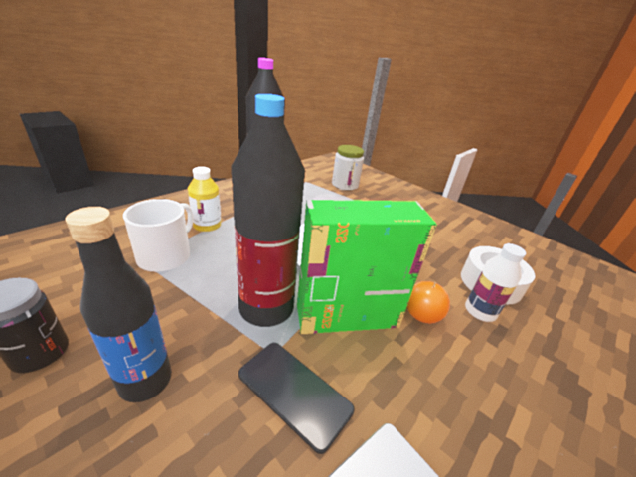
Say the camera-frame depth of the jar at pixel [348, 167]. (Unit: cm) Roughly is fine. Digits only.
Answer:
86
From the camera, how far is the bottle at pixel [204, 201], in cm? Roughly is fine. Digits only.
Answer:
62
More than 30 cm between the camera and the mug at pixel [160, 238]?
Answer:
Yes.
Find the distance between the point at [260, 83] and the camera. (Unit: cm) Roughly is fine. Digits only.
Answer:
67
